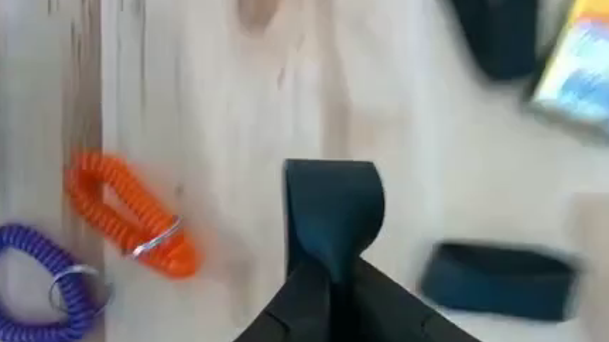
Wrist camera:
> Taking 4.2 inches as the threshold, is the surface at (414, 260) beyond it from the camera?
Yes.
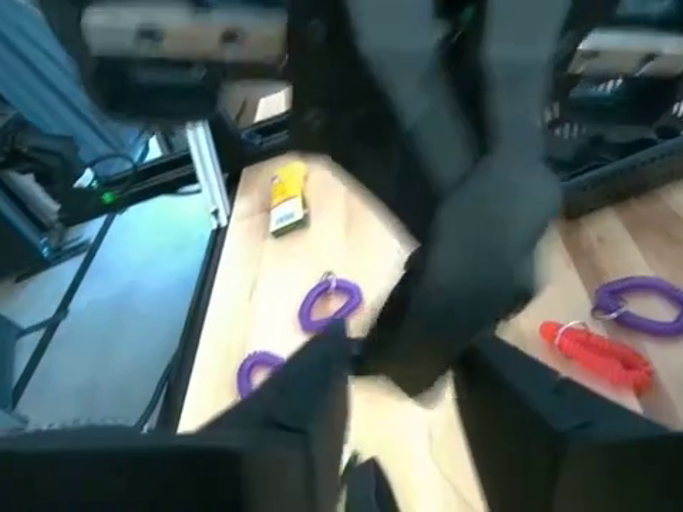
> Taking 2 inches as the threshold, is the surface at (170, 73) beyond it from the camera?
Yes.
